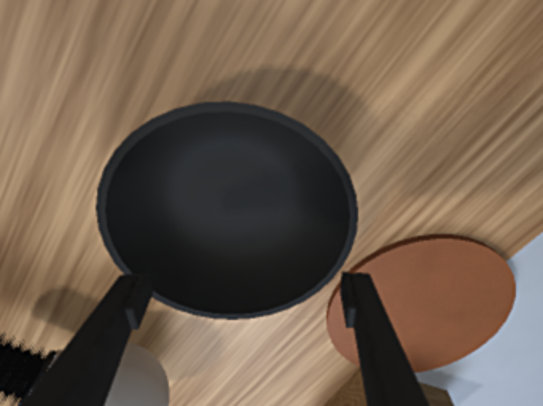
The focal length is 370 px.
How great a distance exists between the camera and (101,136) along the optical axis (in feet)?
0.458

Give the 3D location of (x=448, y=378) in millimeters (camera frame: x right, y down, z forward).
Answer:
(109, 107, 221)

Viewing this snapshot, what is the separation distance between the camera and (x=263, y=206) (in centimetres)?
15.1

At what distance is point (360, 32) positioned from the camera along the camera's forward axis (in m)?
0.123

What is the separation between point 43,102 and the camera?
13.3 cm

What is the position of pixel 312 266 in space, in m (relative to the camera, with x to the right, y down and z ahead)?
(0.018, 0.026, 0.150)

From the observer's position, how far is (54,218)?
157 millimetres

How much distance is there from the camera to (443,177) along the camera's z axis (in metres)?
0.151

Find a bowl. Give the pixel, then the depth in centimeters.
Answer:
[228,209], 15.2 centimeters

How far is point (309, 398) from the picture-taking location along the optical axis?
227 mm

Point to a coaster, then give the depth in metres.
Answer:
(433, 298), 0.181 metres

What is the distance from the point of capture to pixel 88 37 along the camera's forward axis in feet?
0.403

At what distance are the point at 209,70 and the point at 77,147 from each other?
0.190 ft
